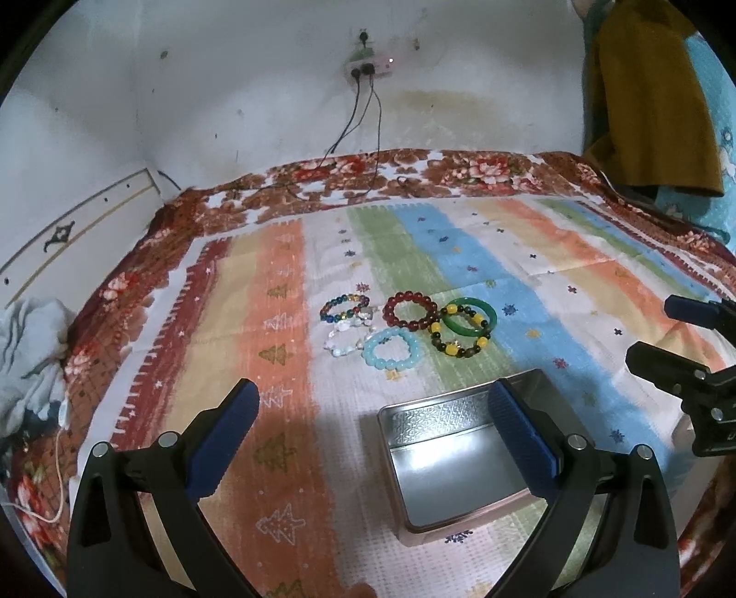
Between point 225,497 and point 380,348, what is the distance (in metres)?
0.234

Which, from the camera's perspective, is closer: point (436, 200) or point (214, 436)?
point (214, 436)

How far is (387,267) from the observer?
0.479 metres

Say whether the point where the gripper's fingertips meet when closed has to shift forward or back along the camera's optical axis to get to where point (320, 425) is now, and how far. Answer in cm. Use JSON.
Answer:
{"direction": "forward", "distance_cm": 11.5}

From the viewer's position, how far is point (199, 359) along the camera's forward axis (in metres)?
0.321

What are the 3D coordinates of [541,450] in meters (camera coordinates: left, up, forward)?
(-0.048, -0.042, 0.062)

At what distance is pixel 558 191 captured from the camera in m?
0.884

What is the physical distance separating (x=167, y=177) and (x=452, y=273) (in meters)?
1.230

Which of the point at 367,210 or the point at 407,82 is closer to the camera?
the point at 367,210

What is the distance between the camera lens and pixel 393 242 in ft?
1.818

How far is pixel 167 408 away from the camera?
25.1 centimetres

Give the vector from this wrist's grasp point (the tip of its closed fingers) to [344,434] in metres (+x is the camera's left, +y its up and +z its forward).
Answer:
(0.026, -0.084, 0.107)

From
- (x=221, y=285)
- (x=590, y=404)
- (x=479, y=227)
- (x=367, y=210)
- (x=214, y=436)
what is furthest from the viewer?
(x=367, y=210)

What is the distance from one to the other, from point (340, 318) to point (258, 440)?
193 mm

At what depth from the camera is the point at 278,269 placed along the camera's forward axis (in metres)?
0.495

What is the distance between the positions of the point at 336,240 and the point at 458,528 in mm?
535

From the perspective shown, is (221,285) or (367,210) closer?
(221,285)

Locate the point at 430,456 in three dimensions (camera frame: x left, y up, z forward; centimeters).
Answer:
(-5.0, -13.1, 21.4)

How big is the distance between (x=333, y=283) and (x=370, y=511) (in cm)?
33.8

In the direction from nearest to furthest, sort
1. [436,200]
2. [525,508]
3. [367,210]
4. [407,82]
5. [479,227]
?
[525,508], [479,227], [367,210], [436,200], [407,82]

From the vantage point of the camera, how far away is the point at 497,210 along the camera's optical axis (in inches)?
27.02

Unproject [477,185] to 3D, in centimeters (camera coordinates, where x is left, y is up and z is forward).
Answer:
(-36.6, 41.6, 88.1)

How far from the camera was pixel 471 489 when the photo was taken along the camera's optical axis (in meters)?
0.186

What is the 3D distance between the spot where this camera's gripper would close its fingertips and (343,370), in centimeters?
18.1

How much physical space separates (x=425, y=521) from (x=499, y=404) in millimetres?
149

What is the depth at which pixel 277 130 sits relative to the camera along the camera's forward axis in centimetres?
91.2

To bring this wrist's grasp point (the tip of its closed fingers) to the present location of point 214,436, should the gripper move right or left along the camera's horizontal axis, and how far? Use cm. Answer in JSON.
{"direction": "left", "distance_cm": 4.8}
